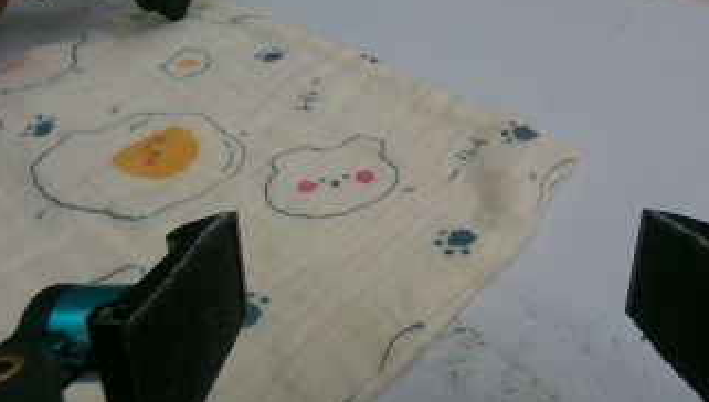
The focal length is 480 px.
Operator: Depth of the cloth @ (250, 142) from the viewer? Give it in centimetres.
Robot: Close to 22.8 centimetres.
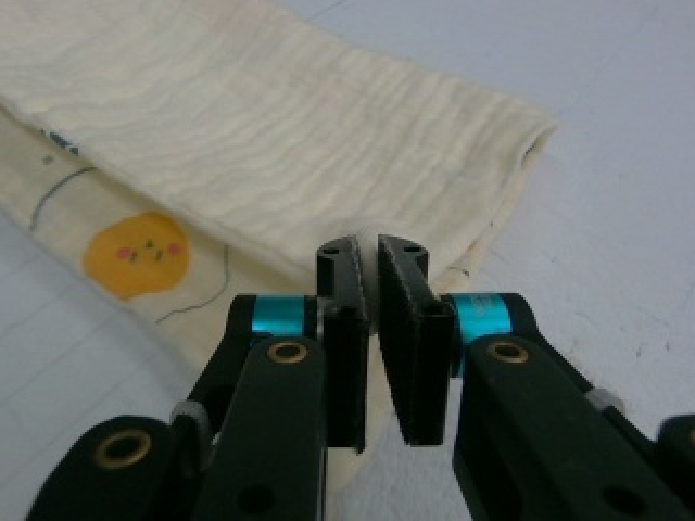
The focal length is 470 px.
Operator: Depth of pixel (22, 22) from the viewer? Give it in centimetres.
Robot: Close to 21.5 centimetres.
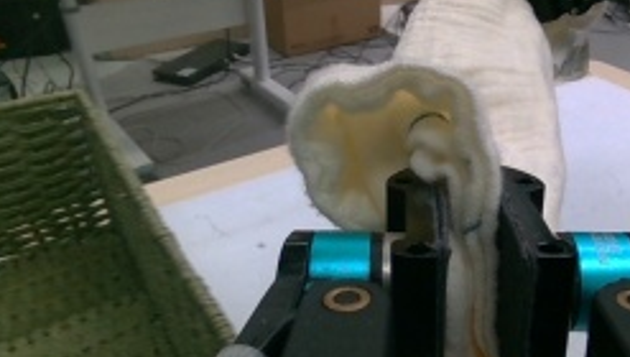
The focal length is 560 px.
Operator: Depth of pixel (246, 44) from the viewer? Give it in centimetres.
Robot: Close to 258.8 centimetres.
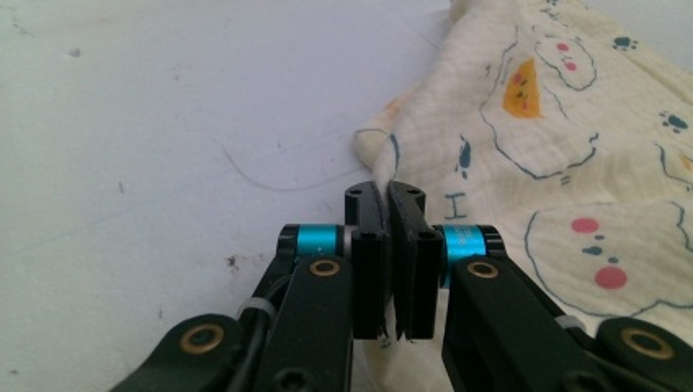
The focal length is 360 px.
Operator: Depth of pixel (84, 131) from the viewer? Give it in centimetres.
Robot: Close to 15.7 centimetres.
